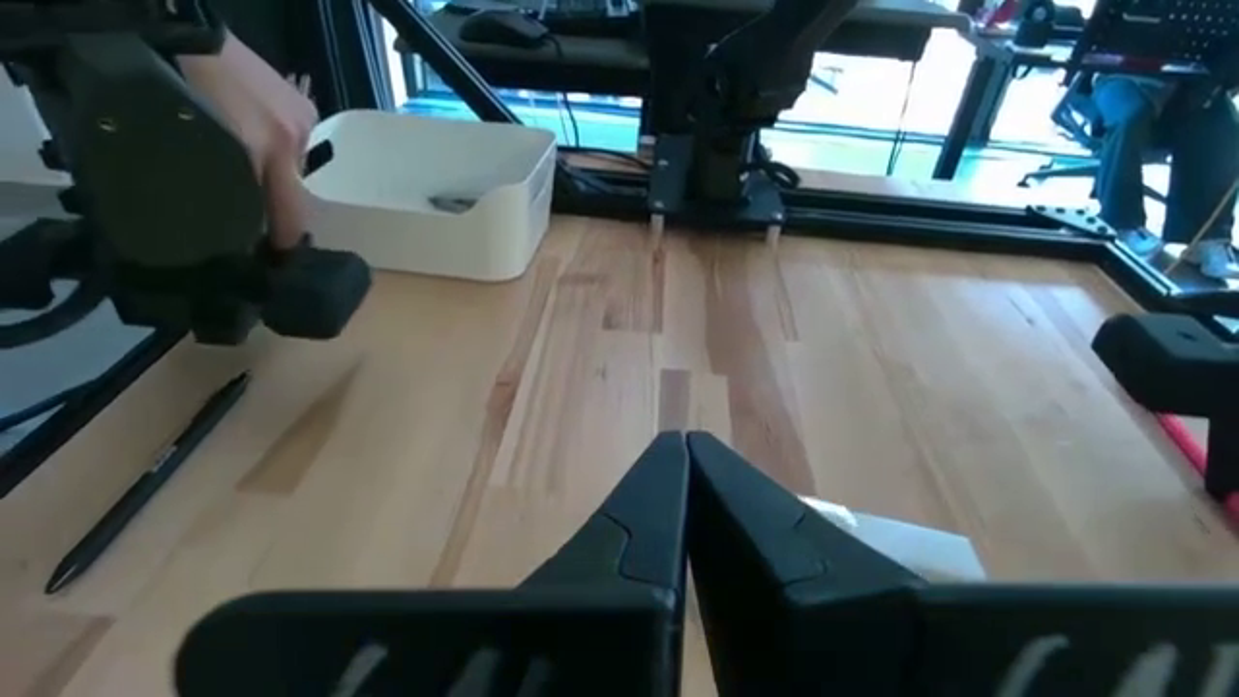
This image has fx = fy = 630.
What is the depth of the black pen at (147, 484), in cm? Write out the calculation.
Actual span ≈ 14.2 cm
Endpoints: (48, 594), (249, 373)
Span in pixels = √((249 − 48)² + (594 − 373)²) = 299 px
Distance from the camera = focal length × actual span ÷ span in pixels = 630 × 14.2 ÷ 299 = 29.9 cm
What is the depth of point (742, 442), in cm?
36.8
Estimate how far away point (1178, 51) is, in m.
1.797
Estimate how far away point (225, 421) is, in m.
0.352
